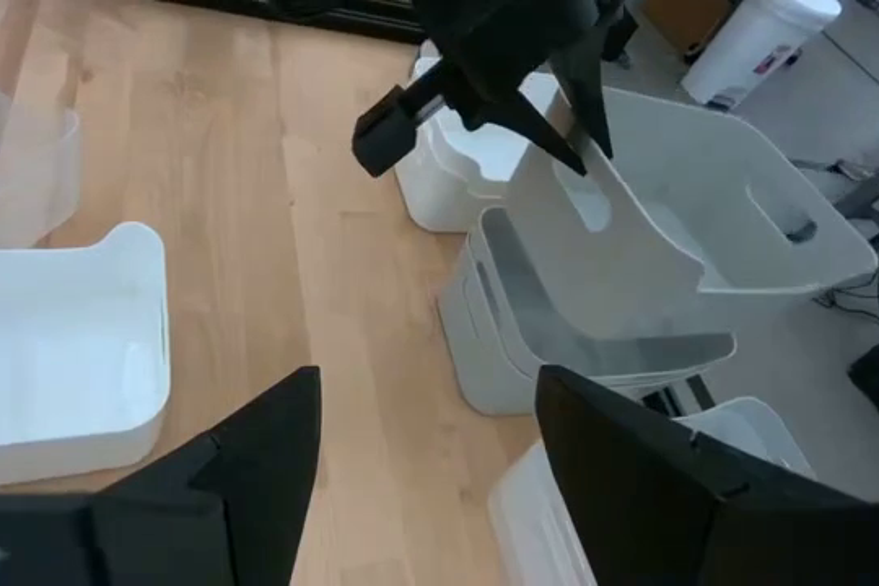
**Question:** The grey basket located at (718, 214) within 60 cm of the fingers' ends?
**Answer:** yes

